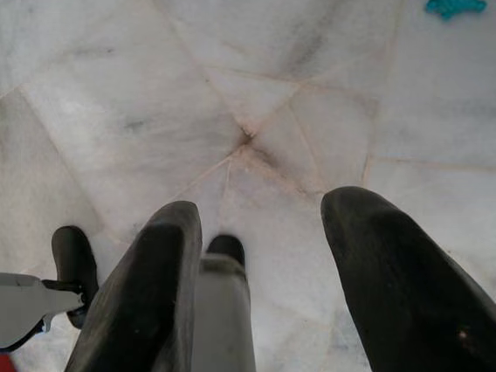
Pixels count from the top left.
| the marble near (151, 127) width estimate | 32cm. |
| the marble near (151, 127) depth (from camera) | 68cm. |
